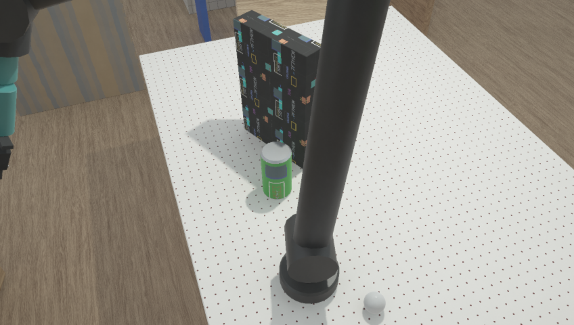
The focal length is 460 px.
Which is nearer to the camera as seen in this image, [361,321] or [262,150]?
[361,321]

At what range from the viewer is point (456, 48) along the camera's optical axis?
2.614 meters

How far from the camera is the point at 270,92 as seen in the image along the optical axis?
1032 millimetres

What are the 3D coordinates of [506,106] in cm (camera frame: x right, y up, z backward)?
(106.2, 27.0, -224.7)

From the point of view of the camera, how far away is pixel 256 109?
111.5cm

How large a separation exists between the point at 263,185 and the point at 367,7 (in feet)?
1.999

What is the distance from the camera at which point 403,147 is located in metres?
1.155

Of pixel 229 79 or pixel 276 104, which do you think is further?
pixel 229 79

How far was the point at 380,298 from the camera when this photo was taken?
2.717ft

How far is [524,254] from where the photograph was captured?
0.933 m

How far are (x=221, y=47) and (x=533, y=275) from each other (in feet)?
3.533

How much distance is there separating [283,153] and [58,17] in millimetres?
1532

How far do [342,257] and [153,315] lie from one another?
85.7 cm

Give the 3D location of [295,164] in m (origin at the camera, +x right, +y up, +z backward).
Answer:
(0.020, -0.006, -1.116)

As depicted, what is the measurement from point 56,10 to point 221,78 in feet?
3.489

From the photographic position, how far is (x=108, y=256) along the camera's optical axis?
1.675 meters

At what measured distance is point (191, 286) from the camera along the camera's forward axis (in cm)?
158.9

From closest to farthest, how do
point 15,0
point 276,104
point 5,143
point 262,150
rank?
point 15,0 < point 5,143 < point 262,150 < point 276,104

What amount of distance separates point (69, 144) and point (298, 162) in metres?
1.416

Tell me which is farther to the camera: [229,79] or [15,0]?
[229,79]

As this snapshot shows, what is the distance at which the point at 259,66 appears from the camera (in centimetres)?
100.9

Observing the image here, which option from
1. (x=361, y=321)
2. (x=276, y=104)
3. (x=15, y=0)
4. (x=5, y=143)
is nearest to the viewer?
(x=15, y=0)

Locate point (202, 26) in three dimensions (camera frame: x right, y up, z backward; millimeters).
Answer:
(-474, 764, -2615)
